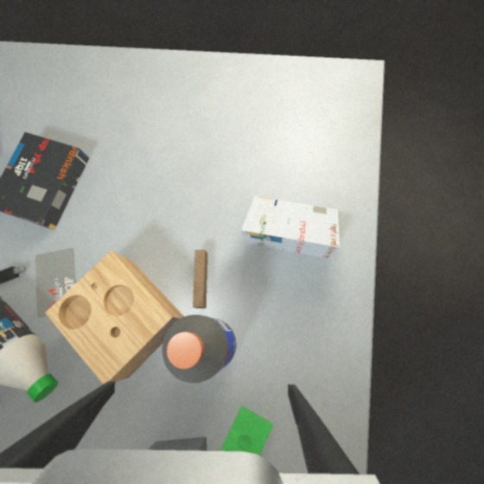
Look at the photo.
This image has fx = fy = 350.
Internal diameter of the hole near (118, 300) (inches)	1.4
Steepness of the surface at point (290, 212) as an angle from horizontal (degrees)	43
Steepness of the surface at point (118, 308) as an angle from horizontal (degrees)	0
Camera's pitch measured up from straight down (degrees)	15
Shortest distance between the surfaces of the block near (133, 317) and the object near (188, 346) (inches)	0.5
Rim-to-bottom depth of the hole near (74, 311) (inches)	0.6
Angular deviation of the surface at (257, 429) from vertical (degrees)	90
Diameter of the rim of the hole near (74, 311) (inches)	1.5
